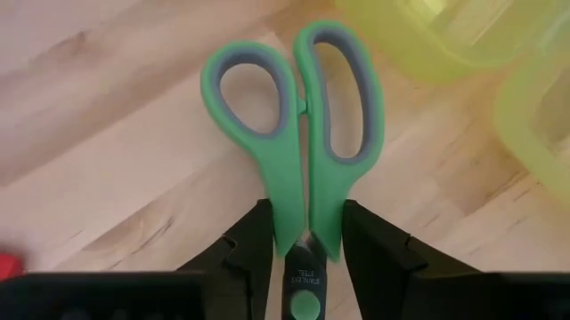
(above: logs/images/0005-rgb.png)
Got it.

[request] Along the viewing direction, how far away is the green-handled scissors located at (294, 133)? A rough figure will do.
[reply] About 11 centimetres.
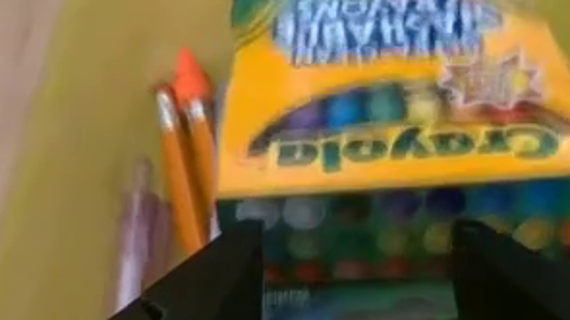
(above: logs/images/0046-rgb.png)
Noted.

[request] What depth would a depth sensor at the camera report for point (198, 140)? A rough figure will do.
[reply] Depth: 17 centimetres.
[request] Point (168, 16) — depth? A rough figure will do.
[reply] I'd estimate 21 centimetres.
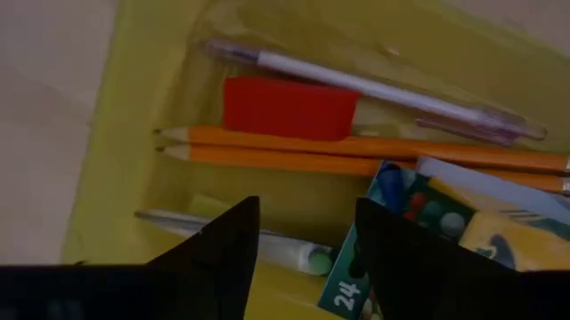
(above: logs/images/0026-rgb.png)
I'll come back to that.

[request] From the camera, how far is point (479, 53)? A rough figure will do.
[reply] Approximately 11 centimetres.
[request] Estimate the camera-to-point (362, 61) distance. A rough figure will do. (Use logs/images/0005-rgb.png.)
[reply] I'd say 13 centimetres.
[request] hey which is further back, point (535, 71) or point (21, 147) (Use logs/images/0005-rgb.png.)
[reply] point (535, 71)
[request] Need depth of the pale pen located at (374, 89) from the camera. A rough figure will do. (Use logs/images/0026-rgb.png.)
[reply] 11 centimetres from the camera.
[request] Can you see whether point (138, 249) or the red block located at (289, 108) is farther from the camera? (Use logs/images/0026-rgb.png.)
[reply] That would be point (138, 249).
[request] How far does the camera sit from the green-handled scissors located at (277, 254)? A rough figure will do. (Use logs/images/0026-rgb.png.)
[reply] The green-handled scissors located at (277, 254) sits about 12 centimetres away.
